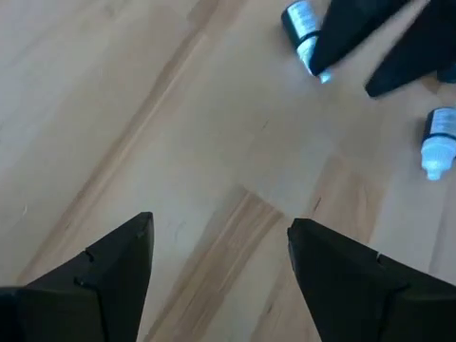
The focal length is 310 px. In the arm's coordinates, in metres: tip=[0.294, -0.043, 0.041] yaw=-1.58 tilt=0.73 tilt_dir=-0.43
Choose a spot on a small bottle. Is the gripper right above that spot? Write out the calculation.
Small bottle: pixel (444, 120)
Spot straight below the gripper: (191, 237)
Gap right in the picture ≈ 0.156 m
Gap up in the picture ≈ 0.074 m
Picture right, in the arm's axes = (cos(yaw), sin(yaw)) = (cos(-1.58), sin(-1.58)) = (-0.009, -1.000)
Picture up, in the arm's axes = (-sin(yaw), cos(yaw)) = (1.000, -0.009)
Move = gap right × picture right + gap up × picture up = 0.156 × (-0.009, -1.000) + 0.074 × (1.000, -0.009) = (0.073, -0.157) m
Target = tip + move = (0.294, -0.043) + (0.073, -0.157) = (0.367, -0.200) m
Distance to move = √(0.073² + (-0.157)²) = 0.173 m
Lined up (within 0.02 m)? 0.173 ≥ 0.02, so no
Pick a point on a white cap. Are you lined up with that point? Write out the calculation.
White cap: pixel (439, 146)
Spot straight below the gripper: (191, 237)
Gap right in the picture ≈ 0.150 m
Gap up in the picture ≈ 0.057 m
Picture right, in the arm's axes = (cos(yaw), sin(yaw)) = (cos(-1.58), sin(-1.58)) = (-0.009, -1.000)
Picture up, in the arm's axes = (-sin(yaw), cos(yaw)) = (1.000, -0.009)
Move = gap right × picture right + gap up × picture up = 0.150 × (-0.009, -1.000) + 0.057 × (1.000, -0.009) = (0.056, -0.151) m
Target = tip + move = (0.294, -0.043) + (0.056, -0.151) = (0.350, -0.194) m
Distance to move = √(0.056² + (-0.151)²) = 0.161 m
Lined up (within 0.02 m)? 0.161 ≥ 0.02, so no
